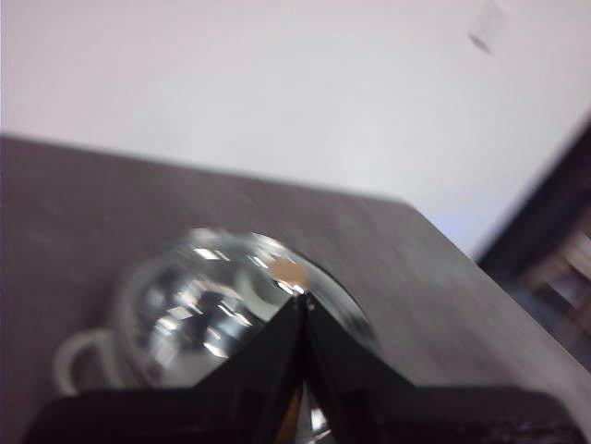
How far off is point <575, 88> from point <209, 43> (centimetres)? 116.1 cm
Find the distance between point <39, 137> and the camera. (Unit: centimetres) 69.3 cm
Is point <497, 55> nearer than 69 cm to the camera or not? no
